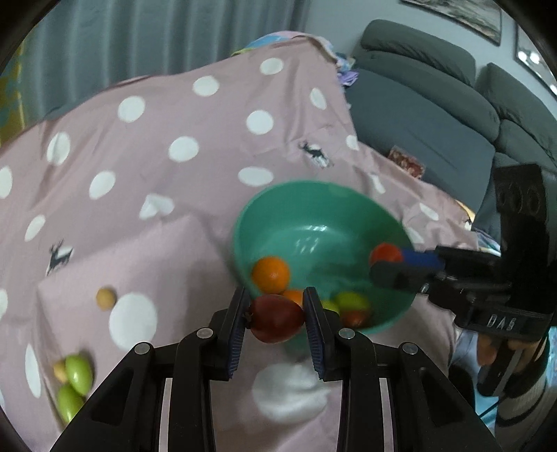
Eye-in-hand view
From the camera, how far is the yellow-green fruit at (351, 300)?
Answer:
approximately 21.5 cm
If you stretched a string from the dark red fruit at (276, 317) straight to the pink polka-dot cloth at (194, 195), how long would it be?
Answer:
approximately 30.6 cm
Can you tell how far the orange at (270, 274) is from the camera?
Answer:
approximately 21.7 cm
The pink polka-dot cloth at (194, 195) or the green bowl at (314, 195): which one is farther away from the camera?
Answer:
the pink polka-dot cloth
